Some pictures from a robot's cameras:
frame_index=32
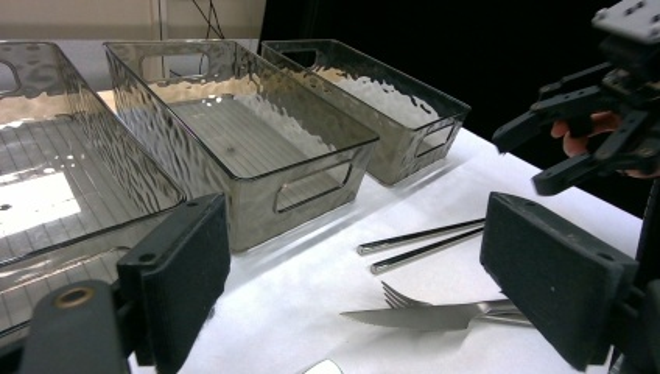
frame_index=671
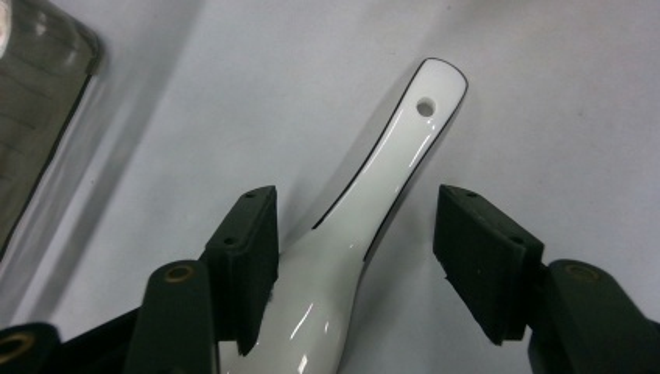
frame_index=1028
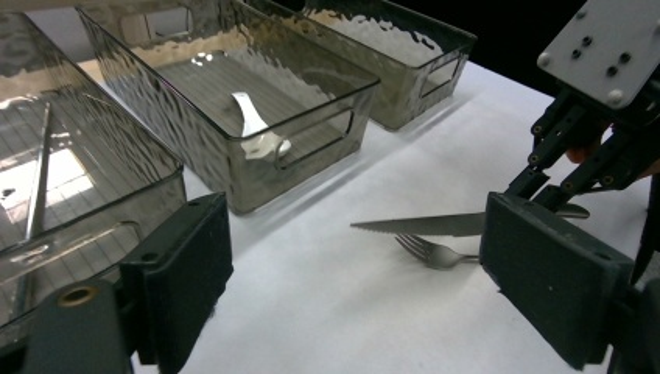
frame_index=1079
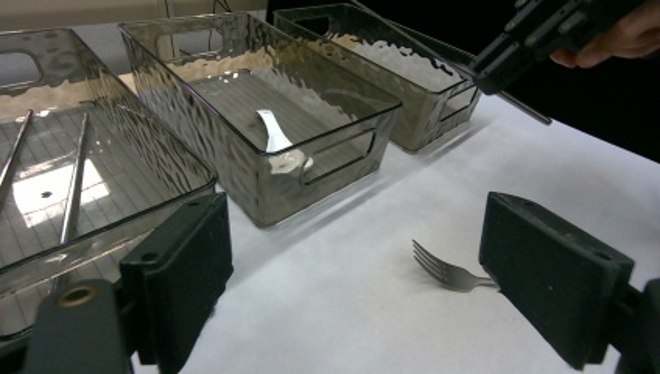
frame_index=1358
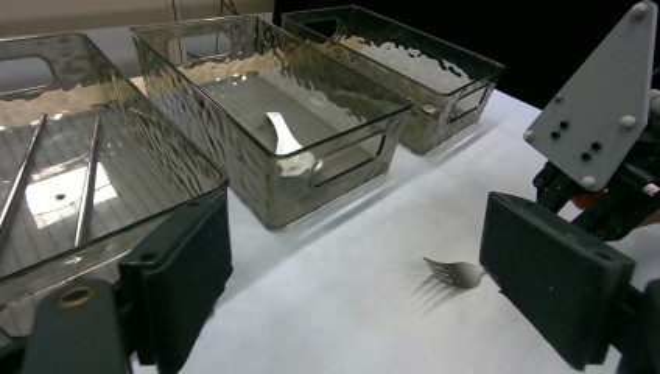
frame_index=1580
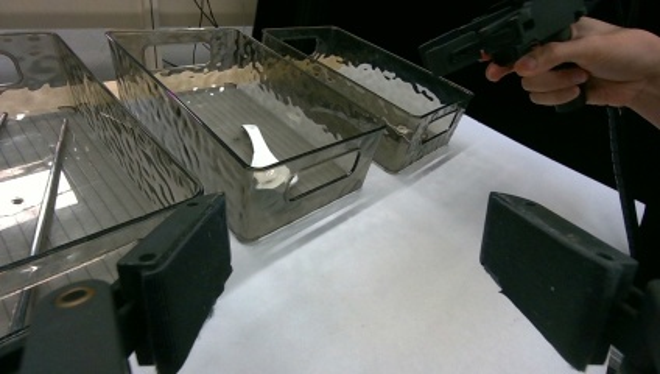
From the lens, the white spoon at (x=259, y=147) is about 345 mm away.
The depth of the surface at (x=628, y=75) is 266 mm.
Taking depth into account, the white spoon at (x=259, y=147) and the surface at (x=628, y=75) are 322 mm apart.
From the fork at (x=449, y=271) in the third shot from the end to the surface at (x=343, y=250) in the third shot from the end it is 84 mm.
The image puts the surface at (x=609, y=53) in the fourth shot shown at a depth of 245 mm.
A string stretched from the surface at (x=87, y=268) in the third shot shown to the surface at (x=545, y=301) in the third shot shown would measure 245 mm.
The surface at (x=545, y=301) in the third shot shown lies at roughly 74 mm from the camera.
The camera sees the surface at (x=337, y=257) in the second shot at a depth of 105 mm.
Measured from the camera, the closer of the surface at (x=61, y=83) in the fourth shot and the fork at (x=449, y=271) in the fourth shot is the fork at (x=449, y=271) in the fourth shot.
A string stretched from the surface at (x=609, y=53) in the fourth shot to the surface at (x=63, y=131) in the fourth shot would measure 464 mm.
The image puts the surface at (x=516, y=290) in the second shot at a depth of 67 mm.
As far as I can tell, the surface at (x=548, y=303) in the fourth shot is 73 mm from the camera.
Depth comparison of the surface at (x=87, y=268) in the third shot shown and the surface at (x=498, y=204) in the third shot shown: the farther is the surface at (x=87, y=268) in the third shot shown.
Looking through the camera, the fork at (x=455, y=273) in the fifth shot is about 263 mm away.
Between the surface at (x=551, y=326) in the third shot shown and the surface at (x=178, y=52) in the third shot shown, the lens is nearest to the surface at (x=551, y=326) in the third shot shown.
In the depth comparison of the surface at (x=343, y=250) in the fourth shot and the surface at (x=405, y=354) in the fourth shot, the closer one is the surface at (x=405, y=354) in the fourth shot.
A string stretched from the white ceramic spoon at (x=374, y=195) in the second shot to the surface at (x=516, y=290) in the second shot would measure 52 mm.
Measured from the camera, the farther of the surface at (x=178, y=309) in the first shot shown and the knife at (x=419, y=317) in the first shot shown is the knife at (x=419, y=317) in the first shot shown.
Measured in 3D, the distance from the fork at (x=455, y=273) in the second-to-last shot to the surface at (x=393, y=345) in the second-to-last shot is 82 mm.
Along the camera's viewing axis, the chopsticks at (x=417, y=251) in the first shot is 315 mm out.
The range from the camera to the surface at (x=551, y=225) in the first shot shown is 76 mm.
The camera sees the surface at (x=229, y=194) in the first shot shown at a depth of 230 mm.
